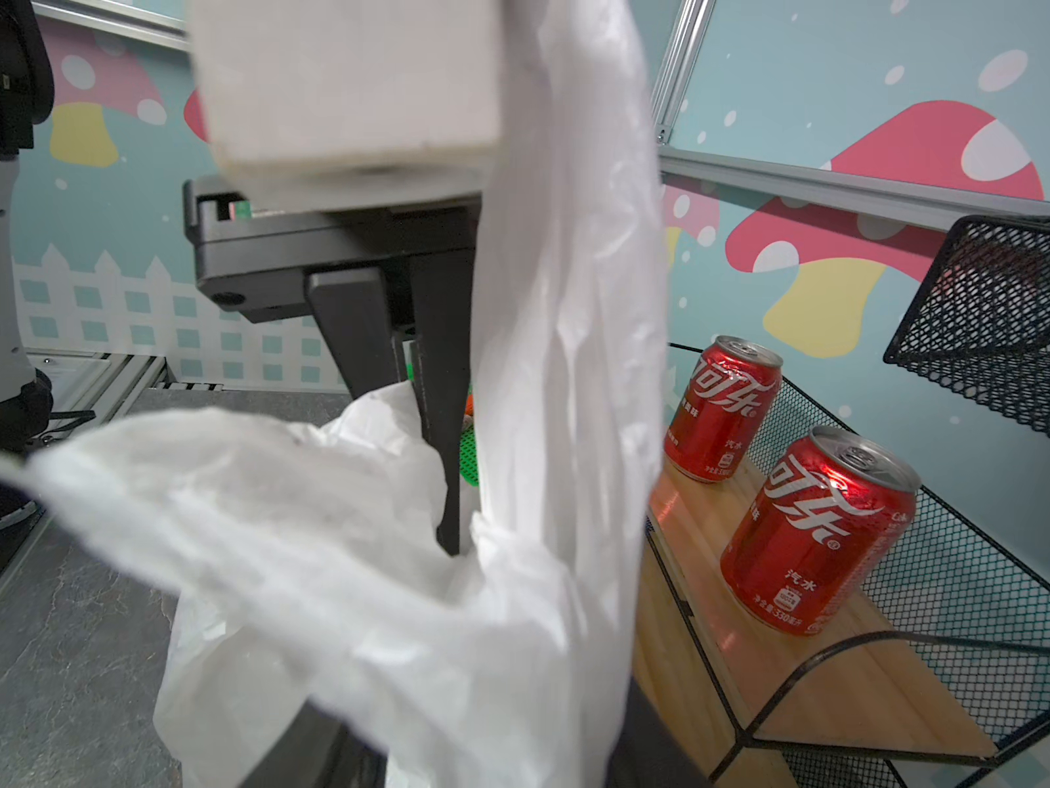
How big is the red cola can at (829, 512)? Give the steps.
True size ≈ 12.0 cm
Edge pixels: (753, 613), (879, 446)
Size in the image = sqrt((879 - 753)^2 + (613 - 446)^2) = 209 px
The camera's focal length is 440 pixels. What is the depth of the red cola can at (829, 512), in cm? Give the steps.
Depth = focal length * true size / size in the image = 440 * 12.0 / 209 = 25.3 cm
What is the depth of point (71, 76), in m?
0.528
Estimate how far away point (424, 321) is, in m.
0.110
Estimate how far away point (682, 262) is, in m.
0.674
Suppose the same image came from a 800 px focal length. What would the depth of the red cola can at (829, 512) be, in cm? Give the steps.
Depth = focal length * true size / size in the image = 800 * 12.0 / 209 = 45.9 cm
